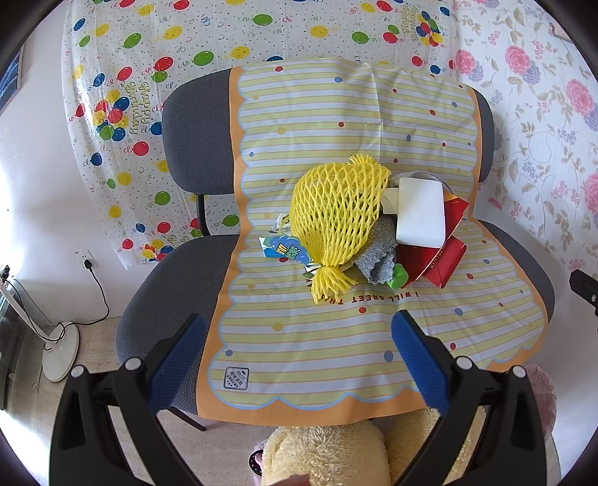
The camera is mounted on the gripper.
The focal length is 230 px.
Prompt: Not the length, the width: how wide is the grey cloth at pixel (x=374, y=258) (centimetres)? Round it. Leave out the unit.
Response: 4

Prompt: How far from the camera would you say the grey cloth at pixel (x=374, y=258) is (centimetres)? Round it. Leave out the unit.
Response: 28

